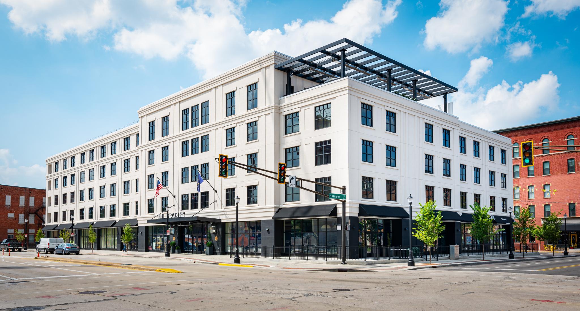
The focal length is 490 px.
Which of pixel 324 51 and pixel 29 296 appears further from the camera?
pixel 324 51

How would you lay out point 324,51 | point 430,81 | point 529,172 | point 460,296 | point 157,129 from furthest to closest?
point 529,172 → point 157,129 → point 430,81 → point 324,51 → point 460,296

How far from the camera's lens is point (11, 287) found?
66.4ft

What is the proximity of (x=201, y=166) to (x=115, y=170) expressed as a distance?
26571 mm

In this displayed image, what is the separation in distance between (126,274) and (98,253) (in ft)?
129

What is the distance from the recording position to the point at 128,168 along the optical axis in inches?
2734

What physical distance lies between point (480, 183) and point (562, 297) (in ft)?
131

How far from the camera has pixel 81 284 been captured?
21.2m

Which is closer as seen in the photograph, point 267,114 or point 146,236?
point 267,114

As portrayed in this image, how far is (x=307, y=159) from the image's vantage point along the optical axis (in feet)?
139

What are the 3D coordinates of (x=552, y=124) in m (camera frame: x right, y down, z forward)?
(40.18, -4.71, 75.56)

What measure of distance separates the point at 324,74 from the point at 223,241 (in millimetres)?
19108

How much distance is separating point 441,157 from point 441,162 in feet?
1.53

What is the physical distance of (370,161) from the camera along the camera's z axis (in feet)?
135

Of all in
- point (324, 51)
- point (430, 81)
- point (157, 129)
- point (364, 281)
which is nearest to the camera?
point (364, 281)

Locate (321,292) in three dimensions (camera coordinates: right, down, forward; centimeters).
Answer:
(111, 486, 1748)

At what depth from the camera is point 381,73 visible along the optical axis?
47312mm

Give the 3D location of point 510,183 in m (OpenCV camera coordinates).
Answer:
(27.07, 3.46, 60.66)

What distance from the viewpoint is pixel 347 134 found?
1537 inches

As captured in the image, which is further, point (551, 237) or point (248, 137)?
point (551, 237)

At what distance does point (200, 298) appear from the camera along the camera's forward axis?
16.0 meters

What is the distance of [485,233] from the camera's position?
4516 centimetres

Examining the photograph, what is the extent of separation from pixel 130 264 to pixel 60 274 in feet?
23.9
